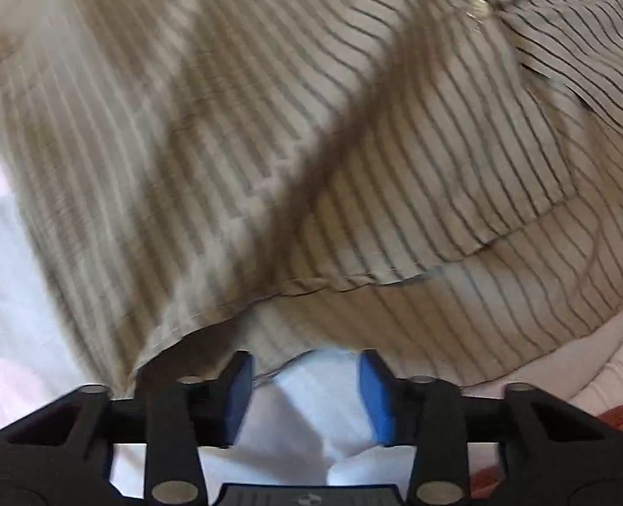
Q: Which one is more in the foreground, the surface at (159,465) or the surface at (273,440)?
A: the surface at (159,465)
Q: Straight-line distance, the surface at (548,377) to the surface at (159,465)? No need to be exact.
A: approximately 222 mm
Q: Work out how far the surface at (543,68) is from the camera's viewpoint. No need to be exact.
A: approximately 238 mm
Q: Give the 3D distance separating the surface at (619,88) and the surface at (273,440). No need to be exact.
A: approximately 303 mm
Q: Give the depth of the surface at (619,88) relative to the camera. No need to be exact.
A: approximately 233 mm
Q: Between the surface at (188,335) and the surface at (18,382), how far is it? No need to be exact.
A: approximately 116 mm
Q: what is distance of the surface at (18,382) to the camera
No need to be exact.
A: approximately 216 mm
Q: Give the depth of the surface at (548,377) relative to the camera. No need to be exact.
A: approximately 218 mm
